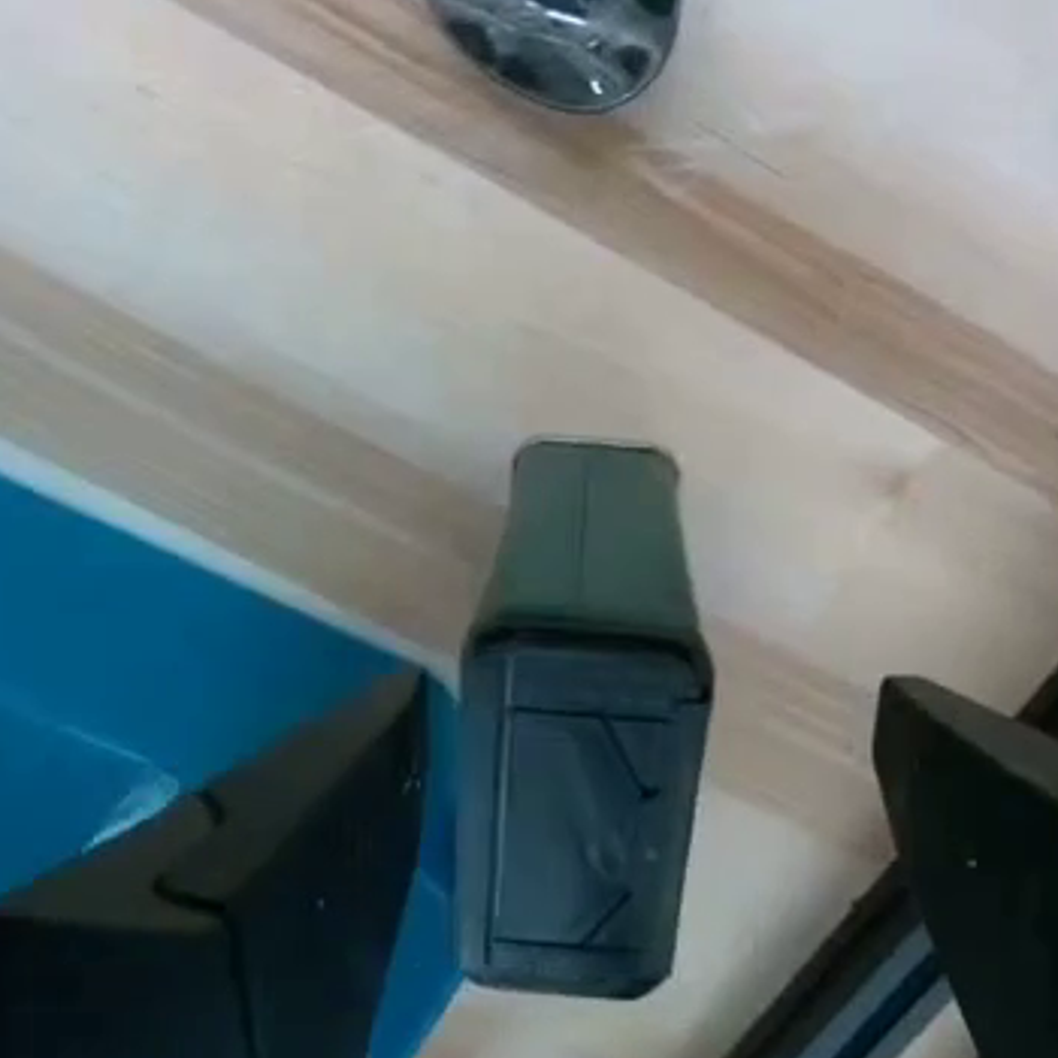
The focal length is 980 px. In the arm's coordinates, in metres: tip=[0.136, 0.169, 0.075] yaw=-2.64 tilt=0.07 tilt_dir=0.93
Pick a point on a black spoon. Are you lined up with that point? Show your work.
Black spoon: at (575, 52)
Spot straight below the gripper: (657, 661)
Offset right in the picture ≈ -0.013 m
Offset up in the picture ≈ 0.071 m
Picture right, in the arm's axes = (cos(yaw), sin(yaw)) = (cos(-2.64), sin(-2.64)) = (-0.877, -0.481)
Picture up, in the arm's axes = (-sin(yaw), cos(yaw)) = (0.481, -0.877)
Move = offset right * picture right + offset up * picture up = -0.013 * (-0.877, -0.481) + 0.071 * (0.481, -0.877) = (0.046, -0.056) m
Target = tip + move = (0.136, 0.169) + (0.046, -0.056) = (0.182, 0.113) m
Distance to move = sqrt(0.046^2 + (-0.056)^2) = 0.072 m
Lined up (within 0.02 m)? 0.072 >= 0.02, so no
